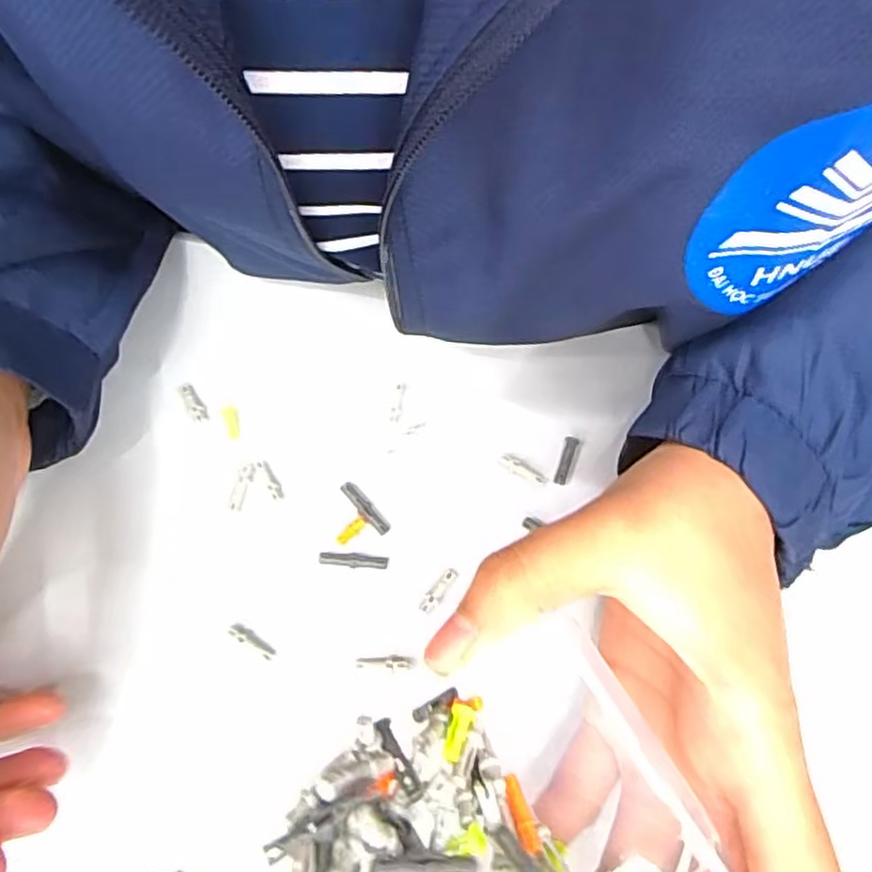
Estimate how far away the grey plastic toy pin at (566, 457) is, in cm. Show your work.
Edge pixels: (575, 436), (560, 485)
True span ≈ 2.0 cm
Span in the image = √((575 − 560)² + (485 − 436)²) = 51 px
Focal length ≈ 680 px
Depth = focal length × true span / span in the image = 680 × 2.0 / 51 = 26.7 cm
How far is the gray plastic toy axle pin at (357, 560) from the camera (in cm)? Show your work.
Edge pixels: (318, 559), (389, 561)
True span ≈ 2.6 cm
Span in the image = √((389 − 318)² + (561 − 559)²) = 71 px
Depth = focal length × true span / span in the image = 680 × 2.6 / 71 = 24.9 cm
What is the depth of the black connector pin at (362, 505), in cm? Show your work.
Edge pixels: (344, 483), (386, 533)
True span ≈ 2.4 cm
Span in the image = √((386 − 344)² + (533 − 483)²) = 65 px
Depth = focal length × true span / span in the image = 680 × 2.4 / 65 = 25.1 cm
